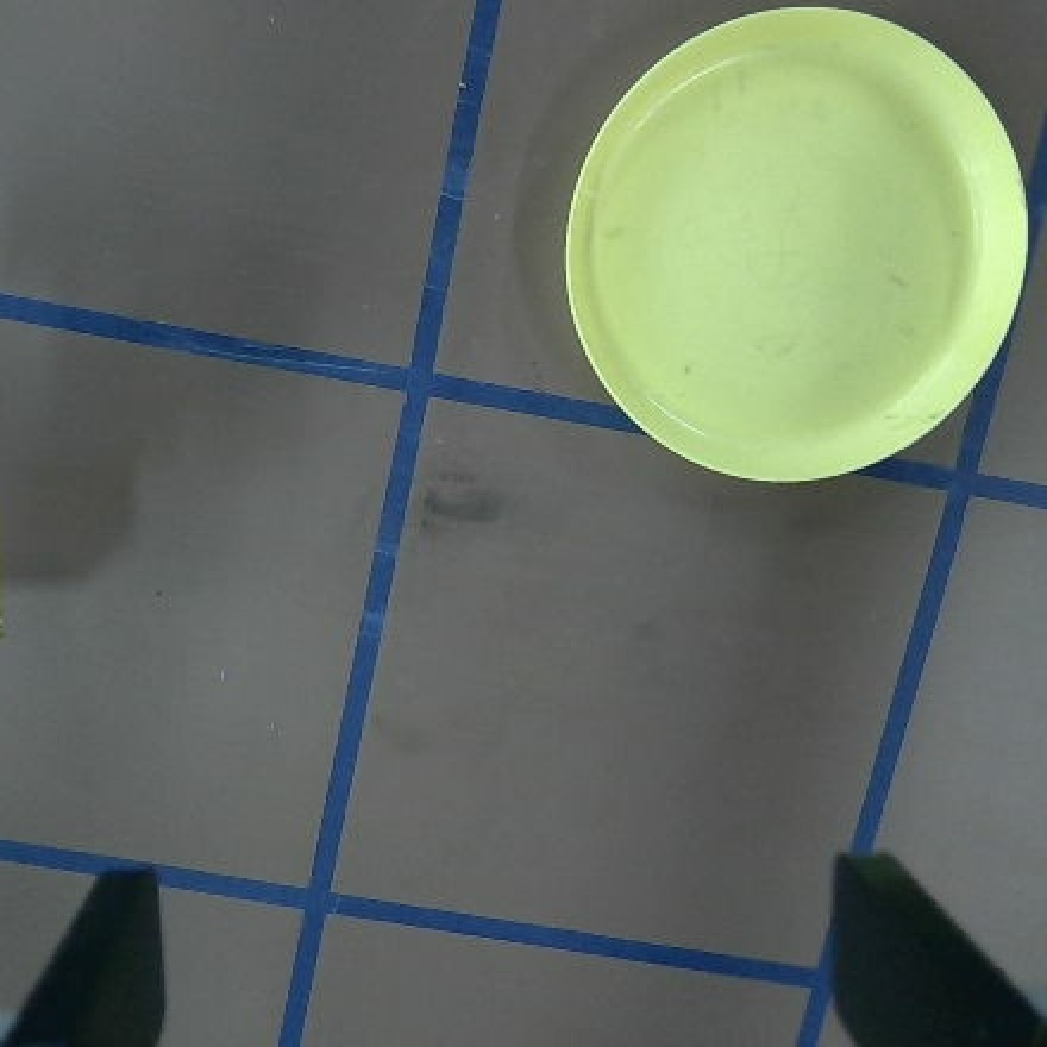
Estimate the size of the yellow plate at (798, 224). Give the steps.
True size ≈ 18.3 cm
Edges: (627, 413), (965, 75)
Size in the image = √((965 − 627)² + (413 − 75)²) = 478 px
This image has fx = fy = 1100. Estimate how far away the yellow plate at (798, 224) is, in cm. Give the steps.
Distance from the camera = focal length × true size ÷ size in the image = 1100 × 18.3 ÷ 478 = 42.1 cm
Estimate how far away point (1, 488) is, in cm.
46.5
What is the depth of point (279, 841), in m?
0.49
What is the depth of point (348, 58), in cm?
43.8
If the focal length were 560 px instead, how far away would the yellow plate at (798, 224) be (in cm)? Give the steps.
Distance from the camera = focal length × true size ÷ size in the image = 560 × 18.3 ÷ 478 = 21.4 cm
